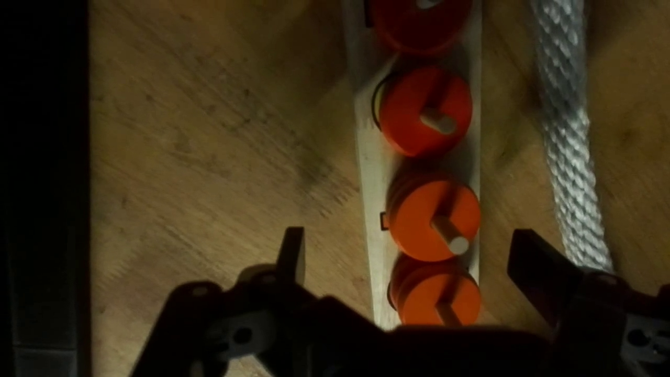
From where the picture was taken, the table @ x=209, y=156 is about 0.166m away.
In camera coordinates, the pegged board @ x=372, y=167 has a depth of 0.160m.
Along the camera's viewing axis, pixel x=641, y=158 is 0.188m out.
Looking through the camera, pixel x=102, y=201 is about 0.168m away.
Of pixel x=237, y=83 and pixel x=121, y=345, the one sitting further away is pixel x=121, y=345.
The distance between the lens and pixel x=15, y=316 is 0.168m.
